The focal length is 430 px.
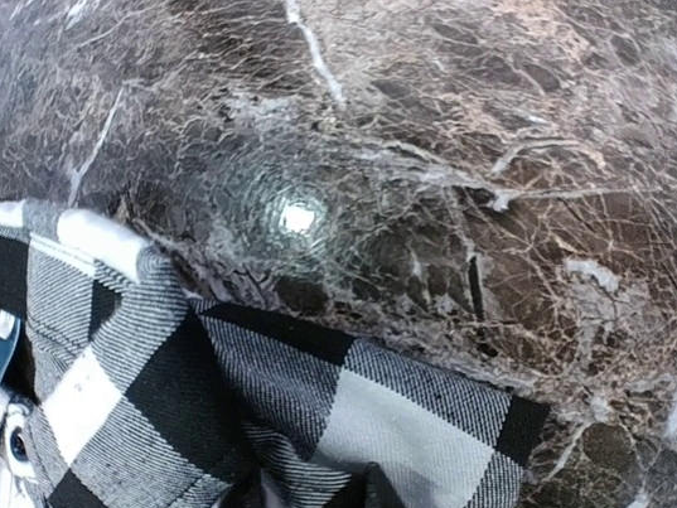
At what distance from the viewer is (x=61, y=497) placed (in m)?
0.09

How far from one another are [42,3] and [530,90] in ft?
1.01

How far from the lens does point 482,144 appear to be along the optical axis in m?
0.11

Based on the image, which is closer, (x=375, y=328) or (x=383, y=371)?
(x=383, y=371)

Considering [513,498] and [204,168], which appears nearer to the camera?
[513,498]

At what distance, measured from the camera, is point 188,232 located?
5.60 inches

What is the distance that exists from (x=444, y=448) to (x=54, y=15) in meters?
0.30

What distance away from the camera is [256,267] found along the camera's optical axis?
5.17 inches

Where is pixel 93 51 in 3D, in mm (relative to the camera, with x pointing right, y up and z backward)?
(-123, 105, -179)

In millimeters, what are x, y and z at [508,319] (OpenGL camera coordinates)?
(44, -17, -105)

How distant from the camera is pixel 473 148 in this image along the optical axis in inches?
4.43

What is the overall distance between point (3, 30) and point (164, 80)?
23.5 centimetres

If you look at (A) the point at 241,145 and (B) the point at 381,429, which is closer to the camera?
(B) the point at 381,429

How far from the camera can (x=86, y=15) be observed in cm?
18.8

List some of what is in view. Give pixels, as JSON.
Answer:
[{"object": "shirt", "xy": [233, 400]}]

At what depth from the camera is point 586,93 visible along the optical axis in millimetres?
102

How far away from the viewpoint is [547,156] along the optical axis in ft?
0.34

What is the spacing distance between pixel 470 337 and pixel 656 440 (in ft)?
0.20
